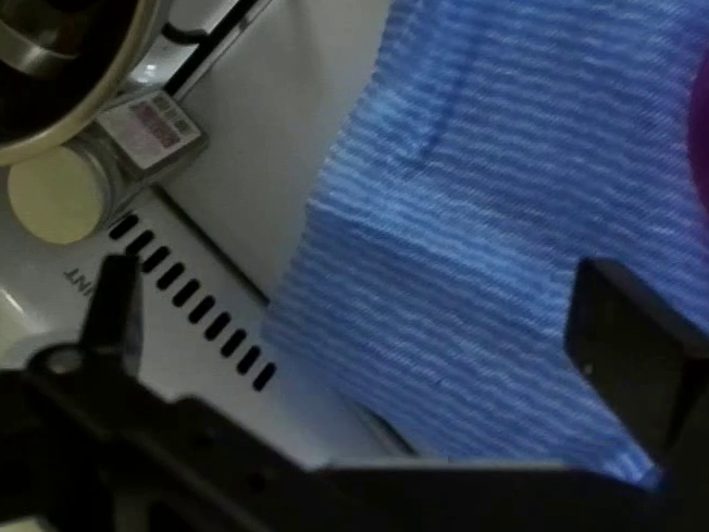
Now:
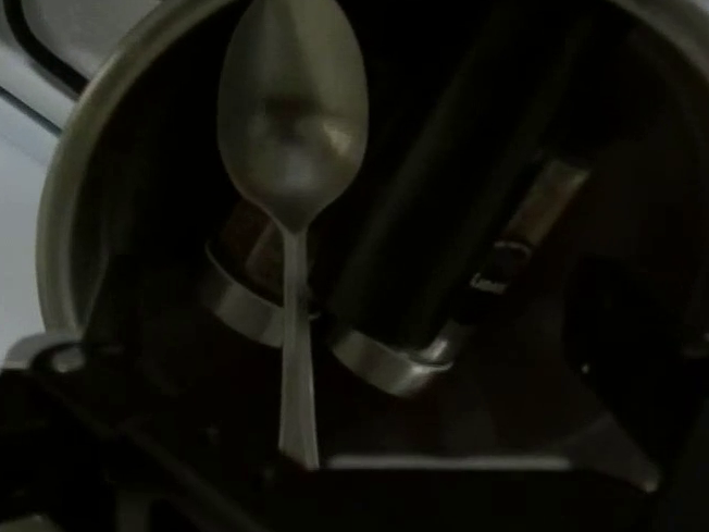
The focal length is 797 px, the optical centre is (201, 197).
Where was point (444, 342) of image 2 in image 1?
[55, 30]
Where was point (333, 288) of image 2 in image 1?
out of view
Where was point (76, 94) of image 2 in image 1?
out of view
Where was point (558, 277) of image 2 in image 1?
out of view
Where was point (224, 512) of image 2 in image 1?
on the gripper
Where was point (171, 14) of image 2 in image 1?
out of view
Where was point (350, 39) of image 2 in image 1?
out of view
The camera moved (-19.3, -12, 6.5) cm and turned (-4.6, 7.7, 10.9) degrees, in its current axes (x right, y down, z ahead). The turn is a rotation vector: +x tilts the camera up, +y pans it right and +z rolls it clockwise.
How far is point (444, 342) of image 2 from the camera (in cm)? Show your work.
Match in image 1: (55, 30)
Lens distortion: small
Corrected for the turn = (55, 30) rotated by (4.6, -7.7, -10.9) degrees = (-100, -2)
Parallax in x = -100 - 444 = -544 px
Pixels from centre = -100 - 201 = -301 px
Depth = (focal length × move right - pixels from centre × move ahead) / parallax = (797 × (-19.3) - (-301) × 6.5) / (-544) = (-15382.1 - (-1956.5)) / (-544) = -13425.6 / (-544) = 24.7 cm
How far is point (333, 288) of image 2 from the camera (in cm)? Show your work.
Match in image 1: out of view, so can't triangulate
Depth ≈ 20.9 cm
